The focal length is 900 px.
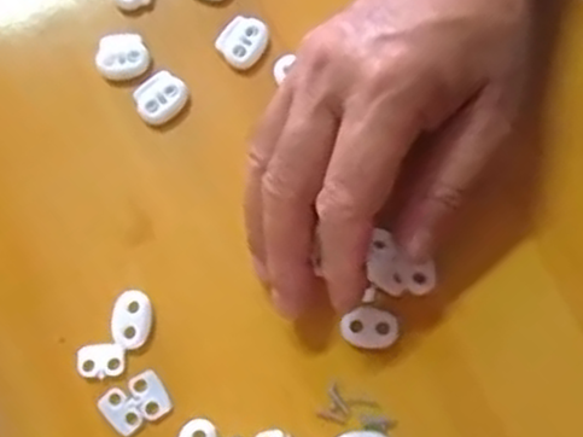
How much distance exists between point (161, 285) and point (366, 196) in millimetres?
104

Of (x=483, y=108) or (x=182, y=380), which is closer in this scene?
(x=483, y=108)

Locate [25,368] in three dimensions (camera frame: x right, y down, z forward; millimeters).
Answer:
(-106, 60, 364)

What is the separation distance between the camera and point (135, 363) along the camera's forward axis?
1.185ft

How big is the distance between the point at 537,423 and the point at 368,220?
0.367 feet

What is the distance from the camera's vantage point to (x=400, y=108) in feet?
0.978

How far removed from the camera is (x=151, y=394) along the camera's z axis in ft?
1.177

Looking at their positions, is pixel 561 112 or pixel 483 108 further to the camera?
pixel 561 112

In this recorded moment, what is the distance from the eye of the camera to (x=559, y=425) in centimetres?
34.6

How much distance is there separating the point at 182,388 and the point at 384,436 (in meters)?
0.081

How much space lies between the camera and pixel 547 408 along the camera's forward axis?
348mm

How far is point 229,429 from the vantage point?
0.354 metres

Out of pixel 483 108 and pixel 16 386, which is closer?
pixel 483 108

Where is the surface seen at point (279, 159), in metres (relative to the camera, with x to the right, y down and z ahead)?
(-0.004, -0.021, 0.320)

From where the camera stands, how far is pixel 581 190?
35.6cm

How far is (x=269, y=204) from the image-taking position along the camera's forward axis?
0.324 meters

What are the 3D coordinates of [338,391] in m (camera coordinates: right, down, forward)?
(0.019, 0.068, 0.356)

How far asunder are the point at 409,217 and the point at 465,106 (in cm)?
4.4

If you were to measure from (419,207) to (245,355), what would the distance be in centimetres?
9.4

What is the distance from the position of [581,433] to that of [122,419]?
0.178 m

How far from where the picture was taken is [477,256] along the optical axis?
0.362 metres
